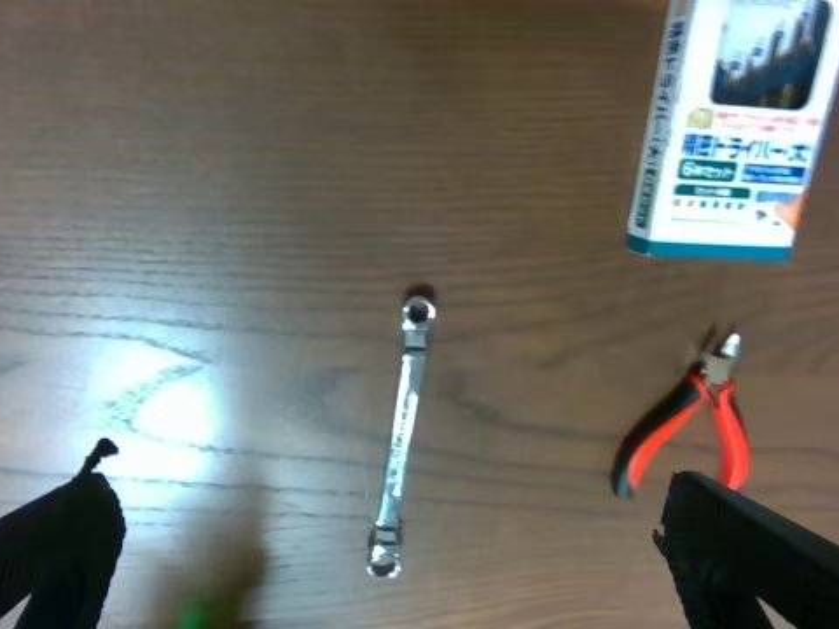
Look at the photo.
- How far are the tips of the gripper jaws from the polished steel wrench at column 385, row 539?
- 24.5 cm
